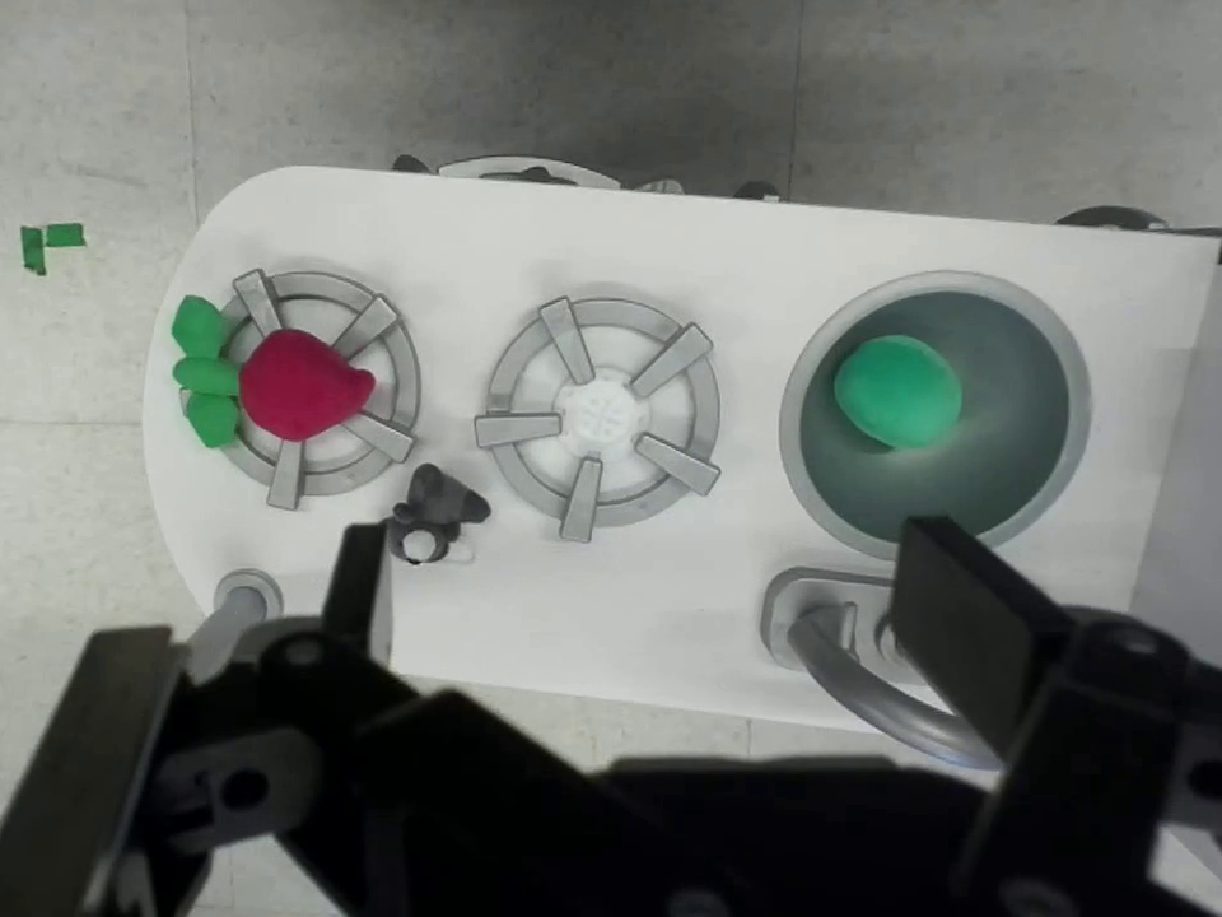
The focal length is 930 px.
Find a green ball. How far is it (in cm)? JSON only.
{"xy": [895, 386], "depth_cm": 54.0}
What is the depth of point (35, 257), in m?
1.086
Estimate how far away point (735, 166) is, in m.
0.998
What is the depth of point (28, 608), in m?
1.195
